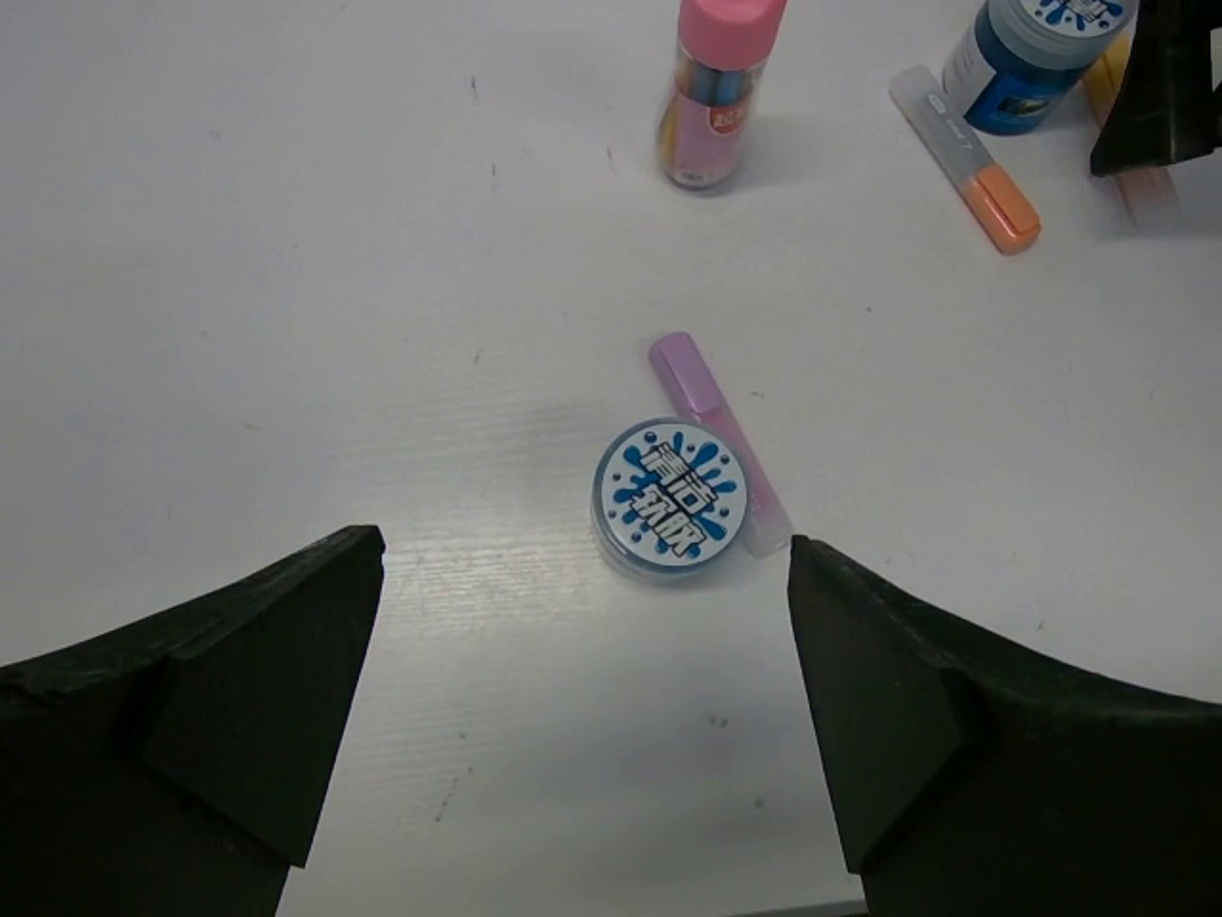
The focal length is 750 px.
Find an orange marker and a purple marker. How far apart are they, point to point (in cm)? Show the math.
Orange marker: pixel (986, 186), depth: about 39.6 cm
Purple marker: pixel (694, 392), depth: about 36.5 cm
Offset across the image: about 19.5 cm
Depth offset = 39.6 - 36.5 = 3.1 cm
Straight-line distance = sqrt(offset across the image^2 + depth offset^2) = sqrt(19.5^2 + 3.1^2) = 19.7 cm
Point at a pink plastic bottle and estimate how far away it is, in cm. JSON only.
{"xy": [728, 37], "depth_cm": 29.9}
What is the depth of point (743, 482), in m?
0.302
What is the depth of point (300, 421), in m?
0.372
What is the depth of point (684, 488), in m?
0.301
